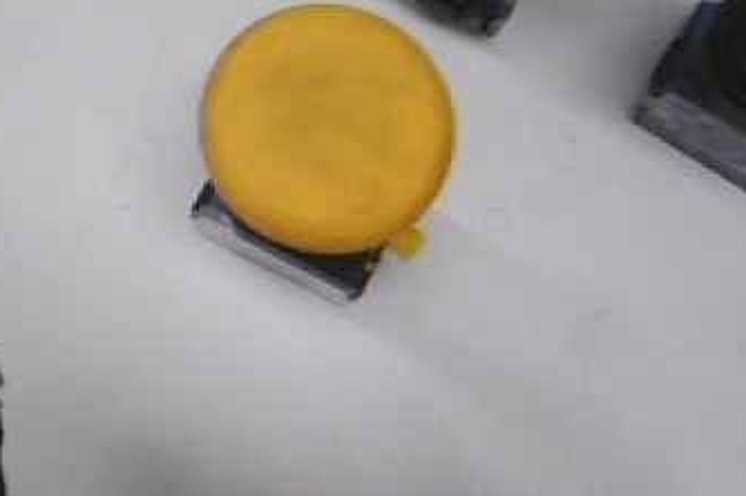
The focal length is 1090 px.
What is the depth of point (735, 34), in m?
0.210
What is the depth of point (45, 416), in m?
0.215
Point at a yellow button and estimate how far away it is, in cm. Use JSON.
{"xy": [331, 121], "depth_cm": 16.1}
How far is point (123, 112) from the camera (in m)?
0.232
